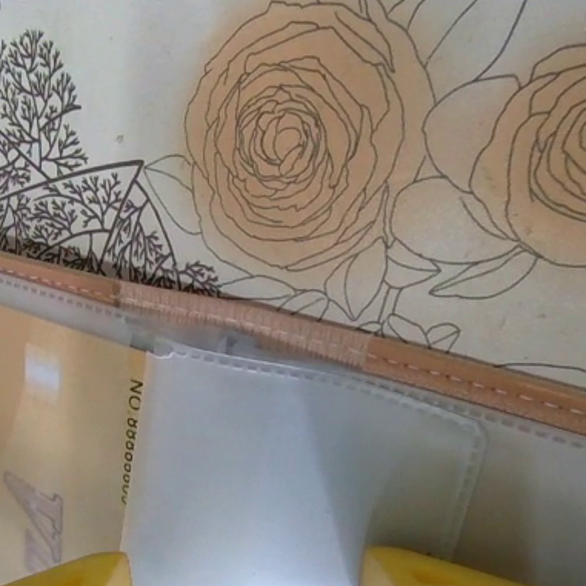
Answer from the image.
Which horizontal direction in the frame leads the tan-yellow rectangular credit card at pixel <42, 397> to the card holder at pixel <582, 497>? right
Which vertical direction in the image takes the gripper away from the tan-yellow rectangular credit card at pixel <42, 397>, down or up? down
Looking at this image, if the gripper moves 9.1 cm forward, will the fingertips stop short of the tan-yellow rectangular credit card at pixel <42, 397>? No.
From the camera's point of view, does the card holder at pixel <582, 497> need to move closer or farther to get to the tan-yellow rectangular credit card at pixel <42, 397>? farther
